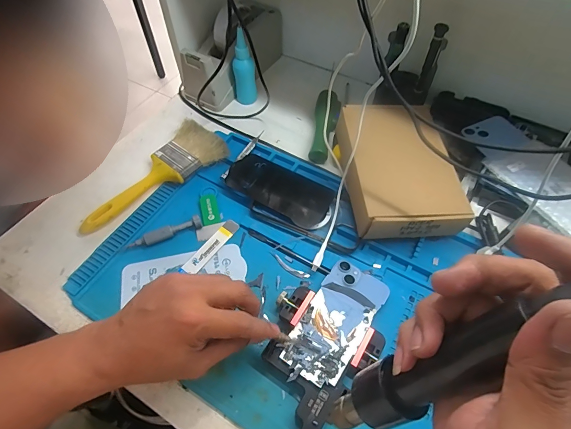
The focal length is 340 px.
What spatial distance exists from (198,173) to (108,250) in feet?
0.510

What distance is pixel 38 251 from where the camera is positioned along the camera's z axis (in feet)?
1.440

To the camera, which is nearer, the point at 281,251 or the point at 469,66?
the point at 281,251

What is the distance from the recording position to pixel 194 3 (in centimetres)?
52.7

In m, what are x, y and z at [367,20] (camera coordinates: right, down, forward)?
(0.074, -0.176, 0.308)

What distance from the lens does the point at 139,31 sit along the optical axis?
5.485 feet

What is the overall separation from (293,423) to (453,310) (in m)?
0.216

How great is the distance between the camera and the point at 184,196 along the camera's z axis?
474 mm

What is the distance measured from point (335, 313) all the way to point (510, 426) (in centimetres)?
22.9

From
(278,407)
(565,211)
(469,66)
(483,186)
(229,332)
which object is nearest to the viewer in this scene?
(229,332)

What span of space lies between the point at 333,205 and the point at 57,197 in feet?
1.250

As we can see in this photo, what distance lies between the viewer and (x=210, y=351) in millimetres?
301

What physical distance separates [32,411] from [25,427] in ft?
0.071

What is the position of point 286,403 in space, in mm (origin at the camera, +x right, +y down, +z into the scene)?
(1, 187, 337)

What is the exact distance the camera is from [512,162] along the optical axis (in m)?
0.452

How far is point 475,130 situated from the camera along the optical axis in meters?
0.506

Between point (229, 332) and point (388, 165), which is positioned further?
point (388, 165)

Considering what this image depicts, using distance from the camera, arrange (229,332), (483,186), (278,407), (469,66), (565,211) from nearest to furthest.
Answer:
(229,332) → (278,407) → (565,211) → (483,186) → (469,66)

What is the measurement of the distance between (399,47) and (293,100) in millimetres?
192

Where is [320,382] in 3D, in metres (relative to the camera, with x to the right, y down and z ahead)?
(0.034, 0.161, 0.325)

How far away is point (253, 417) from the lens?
1.082 ft

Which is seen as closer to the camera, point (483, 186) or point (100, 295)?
point (100, 295)

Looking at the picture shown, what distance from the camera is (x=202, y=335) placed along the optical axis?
27.5 cm
